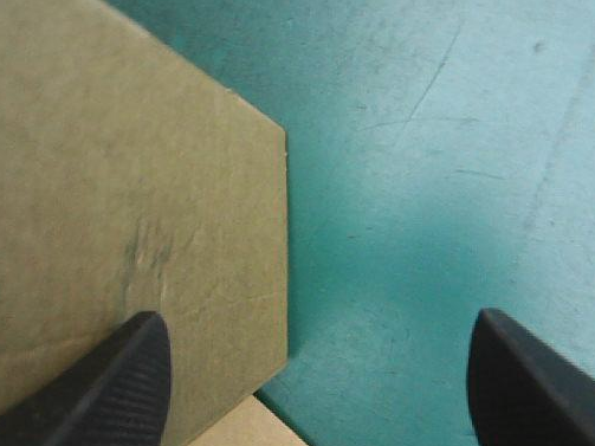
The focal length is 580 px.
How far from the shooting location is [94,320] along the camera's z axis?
0.388 feet

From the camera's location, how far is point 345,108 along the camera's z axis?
248mm

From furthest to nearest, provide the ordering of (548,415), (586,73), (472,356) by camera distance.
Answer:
(586,73), (472,356), (548,415)

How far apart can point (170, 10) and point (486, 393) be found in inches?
8.72

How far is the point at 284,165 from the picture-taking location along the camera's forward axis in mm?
250

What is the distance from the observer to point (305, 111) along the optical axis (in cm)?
25.2

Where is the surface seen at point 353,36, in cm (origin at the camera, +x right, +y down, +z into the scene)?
(2.4, -8.0, 24.6)

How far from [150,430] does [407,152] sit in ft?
0.540

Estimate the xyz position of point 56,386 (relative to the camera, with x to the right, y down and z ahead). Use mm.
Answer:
(-36, 25, 91)

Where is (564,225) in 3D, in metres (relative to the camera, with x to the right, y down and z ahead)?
(0.105, 0.001, 0.230)

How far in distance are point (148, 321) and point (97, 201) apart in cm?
2.6

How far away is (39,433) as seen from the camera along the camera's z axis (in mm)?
78

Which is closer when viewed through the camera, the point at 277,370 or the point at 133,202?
the point at 133,202

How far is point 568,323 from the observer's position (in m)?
0.231

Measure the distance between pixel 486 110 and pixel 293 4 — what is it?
9.4 cm

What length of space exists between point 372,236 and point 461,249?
37 millimetres

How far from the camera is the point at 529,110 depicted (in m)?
0.231

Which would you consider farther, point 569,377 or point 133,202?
point 133,202

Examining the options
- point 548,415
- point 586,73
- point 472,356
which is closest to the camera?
point 548,415

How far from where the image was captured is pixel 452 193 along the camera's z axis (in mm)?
239

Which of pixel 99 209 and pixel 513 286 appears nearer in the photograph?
pixel 99 209

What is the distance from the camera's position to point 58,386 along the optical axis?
0.298ft
